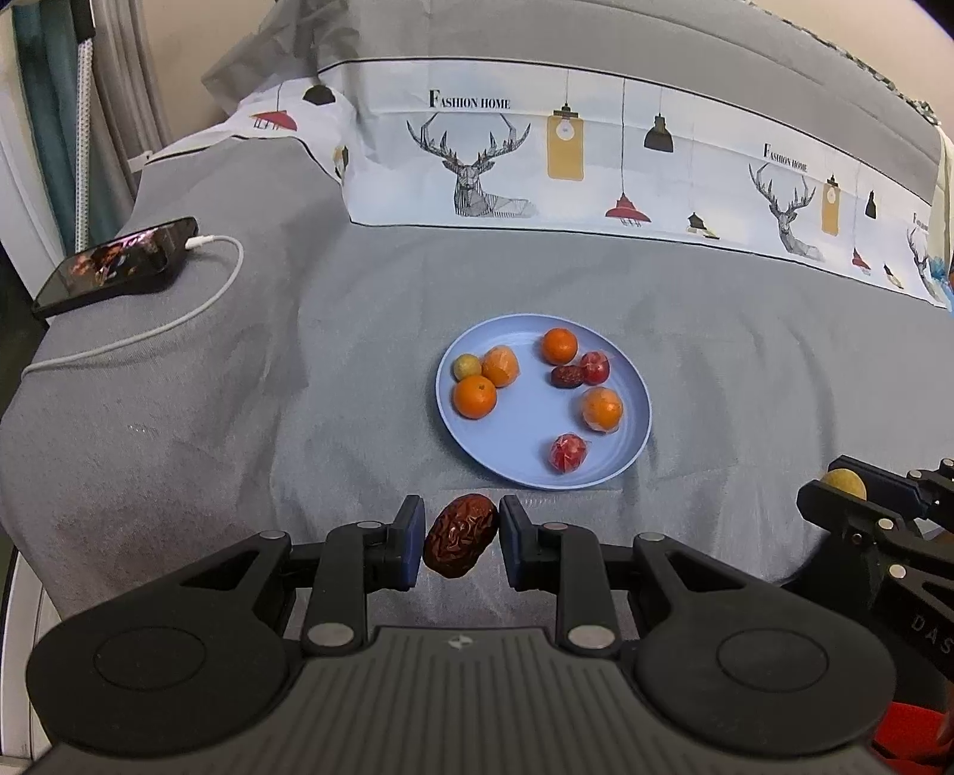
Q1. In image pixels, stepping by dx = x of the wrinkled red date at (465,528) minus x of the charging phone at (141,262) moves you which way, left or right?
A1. Right.

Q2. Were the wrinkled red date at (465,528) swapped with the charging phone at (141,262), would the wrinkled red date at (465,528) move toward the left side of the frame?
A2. Yes.

